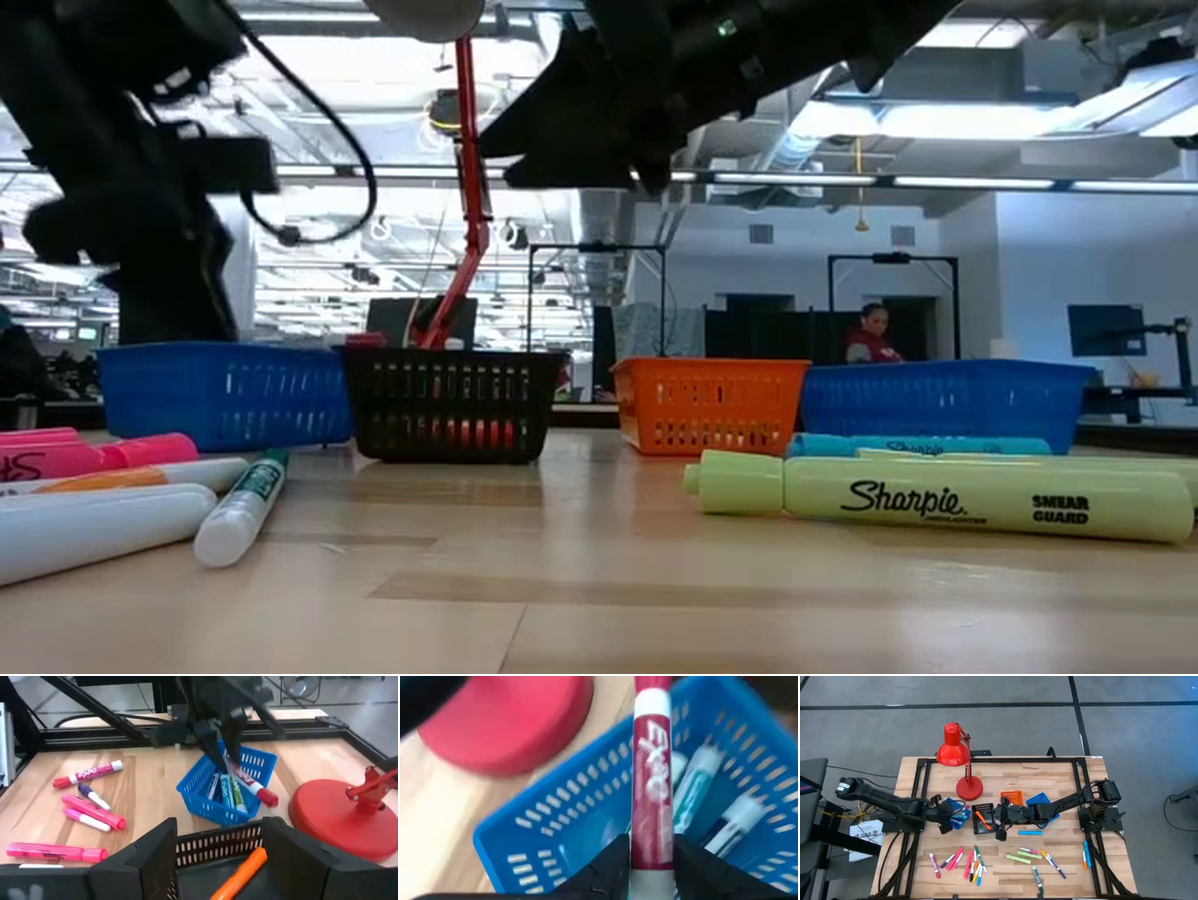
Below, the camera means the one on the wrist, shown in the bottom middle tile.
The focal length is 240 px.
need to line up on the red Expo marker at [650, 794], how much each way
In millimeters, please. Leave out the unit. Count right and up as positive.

[-2, +25]

